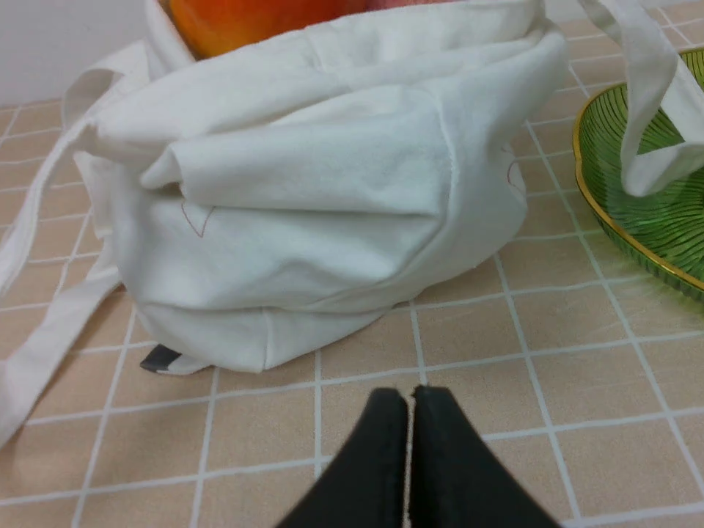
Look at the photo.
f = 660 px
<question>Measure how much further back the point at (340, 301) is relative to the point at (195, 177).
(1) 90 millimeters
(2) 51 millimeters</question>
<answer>(2) 51 millimeters</answer>
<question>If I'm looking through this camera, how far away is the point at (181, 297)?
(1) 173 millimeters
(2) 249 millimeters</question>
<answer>(2) 249 millimeters</answer>
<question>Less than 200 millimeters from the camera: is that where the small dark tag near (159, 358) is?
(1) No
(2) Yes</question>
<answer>(1) No</answer>
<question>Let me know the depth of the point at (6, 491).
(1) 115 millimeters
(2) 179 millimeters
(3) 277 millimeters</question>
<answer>(3) 277 millimeters</answer>
